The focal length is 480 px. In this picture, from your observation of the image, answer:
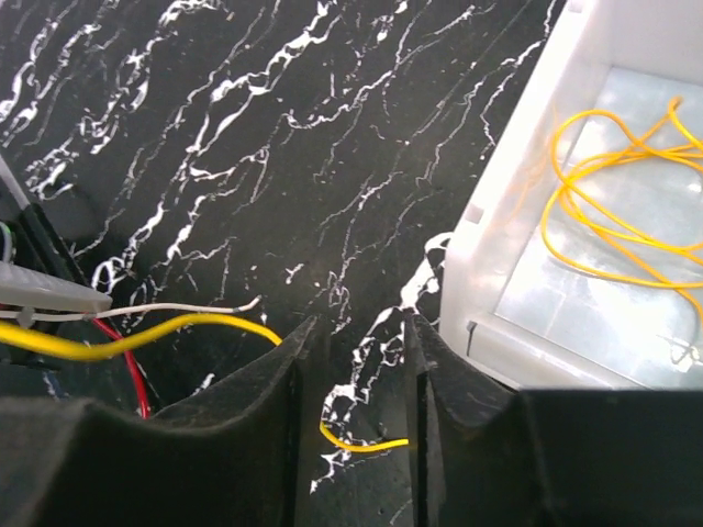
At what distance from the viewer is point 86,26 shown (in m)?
0.465

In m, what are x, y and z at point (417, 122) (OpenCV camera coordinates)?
(0.040, -0.085, 0.285)

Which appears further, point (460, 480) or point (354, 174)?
point (354, 174)

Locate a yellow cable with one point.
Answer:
(84, 351)

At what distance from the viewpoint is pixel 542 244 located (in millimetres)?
235

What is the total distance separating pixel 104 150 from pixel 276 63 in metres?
0.175

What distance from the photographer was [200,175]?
359 millimetres

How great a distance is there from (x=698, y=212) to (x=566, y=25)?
10.7cm

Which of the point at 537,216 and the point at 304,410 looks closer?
the point at 304,410

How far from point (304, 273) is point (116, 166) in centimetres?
21.1

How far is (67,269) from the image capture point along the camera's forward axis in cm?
40.8

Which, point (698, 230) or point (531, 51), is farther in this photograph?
point (531, 51)

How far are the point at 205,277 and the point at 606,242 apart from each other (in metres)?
0.253

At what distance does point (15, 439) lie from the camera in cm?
3.4

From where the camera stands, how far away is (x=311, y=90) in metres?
0.328

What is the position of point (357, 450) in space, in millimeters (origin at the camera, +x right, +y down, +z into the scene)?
(4, 104, 263)

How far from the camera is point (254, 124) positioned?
345mm

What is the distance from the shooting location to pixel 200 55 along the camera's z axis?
38.5cm

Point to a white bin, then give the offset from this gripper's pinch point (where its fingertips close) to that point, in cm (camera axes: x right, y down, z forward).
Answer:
[493,220], offset (5.1, -3.6, 3.0)
